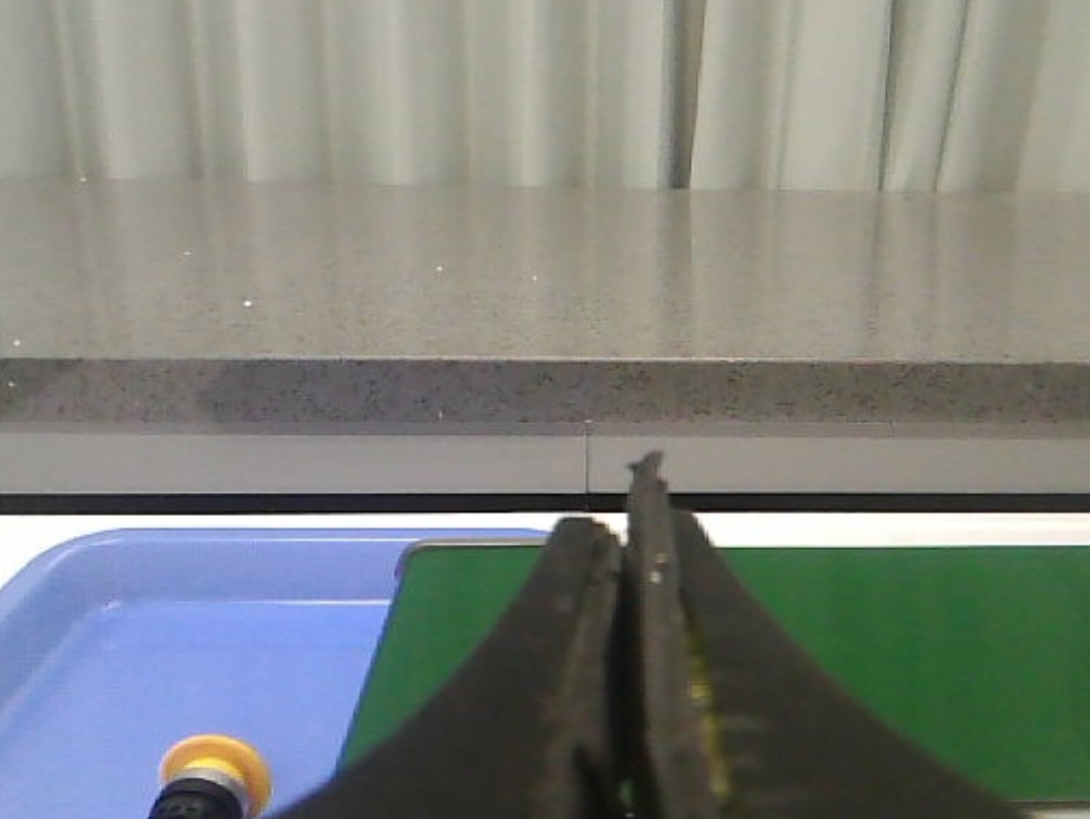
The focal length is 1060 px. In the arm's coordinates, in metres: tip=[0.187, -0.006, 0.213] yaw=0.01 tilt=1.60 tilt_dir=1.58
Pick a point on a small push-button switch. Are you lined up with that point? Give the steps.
Small push-button switch: pixel (179, 817)
Where the gripper would land if lowered straight down: below the image
Offset right in the image ≈ -0.127 m
Offset up in the image ≈ 0.171 m
Image right, in the arm's axes = (cos(yaw), sin(yaw)) = (cos(0.01), sin(0.01)) = (1.000, 0.010)
Image up, in the arm's axes = (-sin(yaw), cos(yaw)) = (-0.010, 1.000)
Move = offset right * image right + offset up * image up = -0.127 * (1.000, 0.010) + 0.171 * (-0.010, 1.000) = (-0.129, 0.170) m
Goal = tip + move = (0.187, -0.006) + (-0.129, 0.170) = (0.058, 0.164) m
Length of the move = sqrt((-0.129)^2 + 0.170^2) = 0.213 m
Lined up (within 0.02 m)? 0.213 >= 0.02, so no
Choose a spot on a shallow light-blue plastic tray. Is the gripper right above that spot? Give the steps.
Shallow light-blue plastic tray: pixel (63, 621)
Where the gripper would land if lowered straight down: below the image
Offset right in the image ≈ -0.233 m
Offset up in the image ≈ 0.310 m
Image right, in the arm's axes = (cos(yaw), sin(yaw)) = (cos(0.01), sin(0.01)) = (1.000, 0.010)
Image up, in the arm's axes = (-sin(yaw), cos(yaw)) = (-0.010, 1.000)
Move = offset right * image right + offset up * image up = -0.233 * (1.000, 0.010) + 0.310 * (-0.010, 1.000) = (-0.236, 0.308) m
Goal = tip + move = (0.187, -0.006) + (-0.236, 0.308) = (-0.049, 0.302) m
Length of the move = sqrt((-0.236)^2 + 0.308^2) = 0.388 m
Lined up (within 0.02 m)? 0.388 >= 0.02, so no
